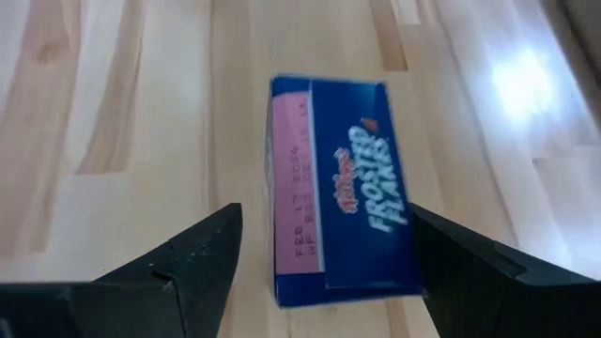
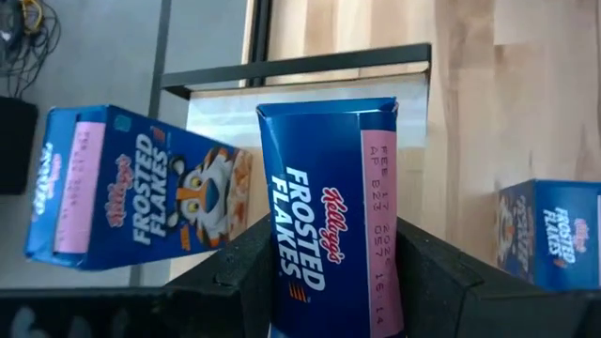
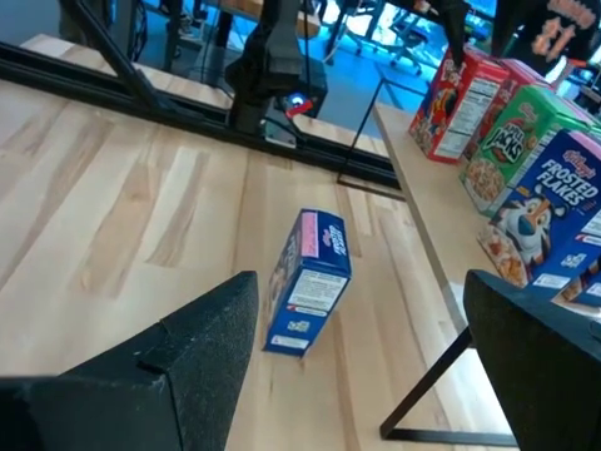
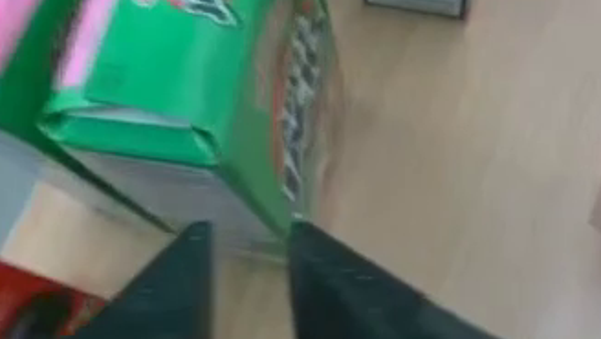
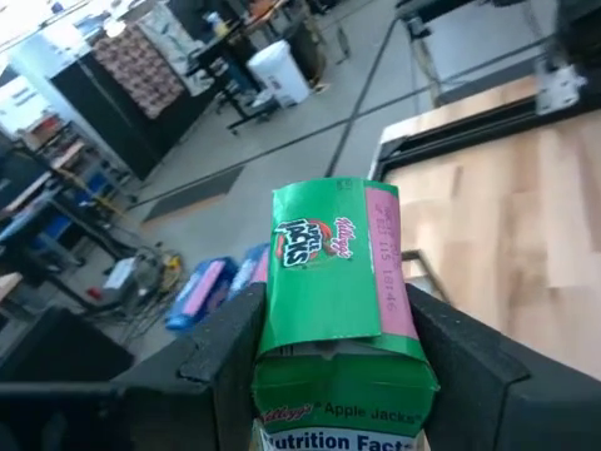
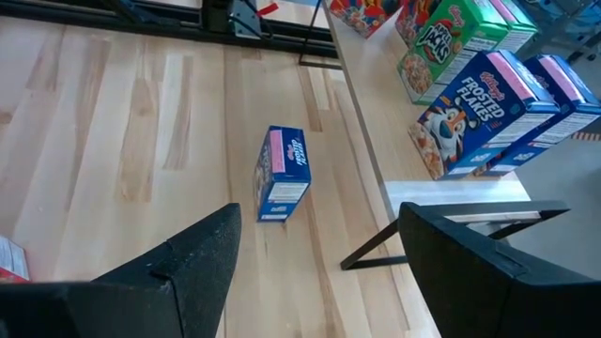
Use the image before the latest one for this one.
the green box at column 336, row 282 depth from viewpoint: 88 mm
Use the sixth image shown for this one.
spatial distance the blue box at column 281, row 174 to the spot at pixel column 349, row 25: 277 mm
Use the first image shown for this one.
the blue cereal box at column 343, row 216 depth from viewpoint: 85 mm
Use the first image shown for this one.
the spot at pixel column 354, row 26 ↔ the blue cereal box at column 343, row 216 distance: 237 mm
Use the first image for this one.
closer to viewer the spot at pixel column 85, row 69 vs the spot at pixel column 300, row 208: the spot at pixel column 300, row 208
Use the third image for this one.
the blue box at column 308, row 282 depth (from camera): 323 mm
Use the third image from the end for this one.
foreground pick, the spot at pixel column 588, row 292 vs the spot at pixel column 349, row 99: the spot at pixel column 349, row 99
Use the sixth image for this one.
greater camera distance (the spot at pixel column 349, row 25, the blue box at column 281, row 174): the spot at pixel column 349, row 25
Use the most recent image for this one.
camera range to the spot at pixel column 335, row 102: 581 mm
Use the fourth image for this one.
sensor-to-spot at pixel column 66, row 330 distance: 168 mm
